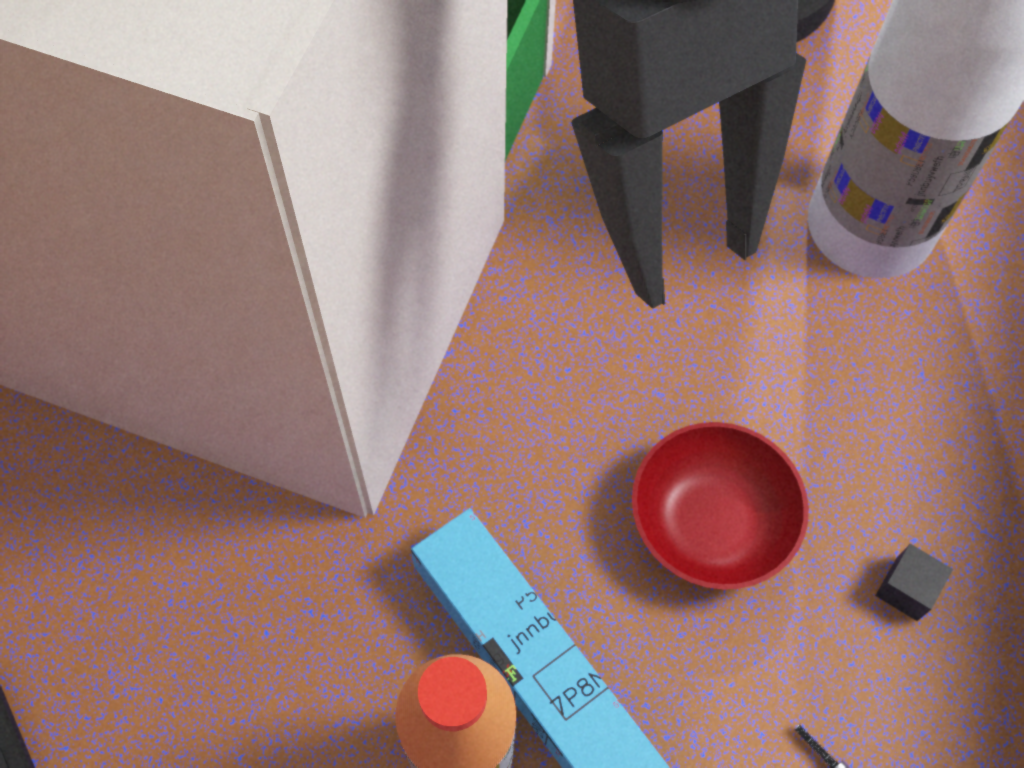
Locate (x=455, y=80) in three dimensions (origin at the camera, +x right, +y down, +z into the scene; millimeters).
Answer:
(-28, -149, 623)

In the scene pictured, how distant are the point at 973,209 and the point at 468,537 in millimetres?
426

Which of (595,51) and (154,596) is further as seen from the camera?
(154,596)

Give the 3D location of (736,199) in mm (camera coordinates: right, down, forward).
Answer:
(104, -86, 590)

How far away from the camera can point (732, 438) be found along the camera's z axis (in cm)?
77.3

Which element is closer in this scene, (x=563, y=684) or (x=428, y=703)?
(x=428, y=703)

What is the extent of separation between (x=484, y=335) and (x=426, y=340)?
80 mm

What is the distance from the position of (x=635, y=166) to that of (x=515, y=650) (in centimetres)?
30.5

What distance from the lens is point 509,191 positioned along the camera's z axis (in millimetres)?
875

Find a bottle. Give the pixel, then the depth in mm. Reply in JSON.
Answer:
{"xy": [456, 715], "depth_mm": 548}

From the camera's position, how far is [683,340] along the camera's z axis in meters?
0.828

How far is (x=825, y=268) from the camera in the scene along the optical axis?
85.3cm

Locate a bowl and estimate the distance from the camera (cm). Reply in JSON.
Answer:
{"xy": [720, 505], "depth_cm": 77.6}

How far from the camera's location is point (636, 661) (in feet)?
2.426

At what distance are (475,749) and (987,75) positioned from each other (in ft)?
1.401

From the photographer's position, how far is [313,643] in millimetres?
741

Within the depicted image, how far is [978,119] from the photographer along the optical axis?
2.272 feet

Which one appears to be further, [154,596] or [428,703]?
[154,596]

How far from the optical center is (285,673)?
73.4 cm
